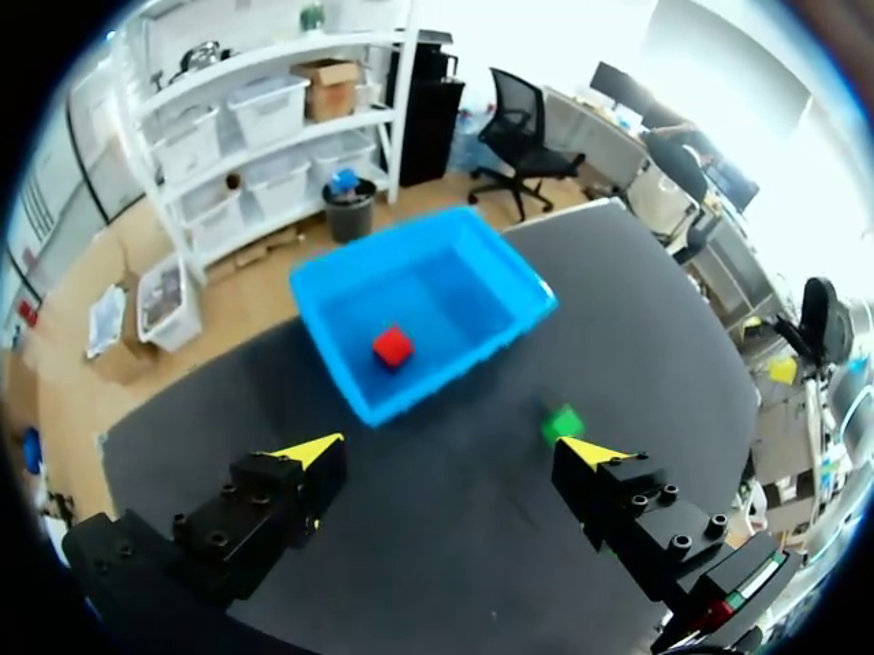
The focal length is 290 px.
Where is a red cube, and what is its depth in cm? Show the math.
Pixel: (392, 347)
Edges: (379, 335), (405, 360)
Apparent span = sqrt((405 - 379)**2 + (360 - 335)**2) = 36 px
True span ~ 3.5 cm
Distance from the camera = focal length * true span / apparent span = 290 * 3.5 / 36 = 28.2 cm
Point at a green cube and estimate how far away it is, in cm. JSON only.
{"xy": [563, 423], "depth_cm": 27.2}
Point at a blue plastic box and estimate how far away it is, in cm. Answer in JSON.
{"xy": [439, 276], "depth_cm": 36.2}
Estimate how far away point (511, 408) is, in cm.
30.0
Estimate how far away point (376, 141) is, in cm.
125.8
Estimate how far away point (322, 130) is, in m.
0.863
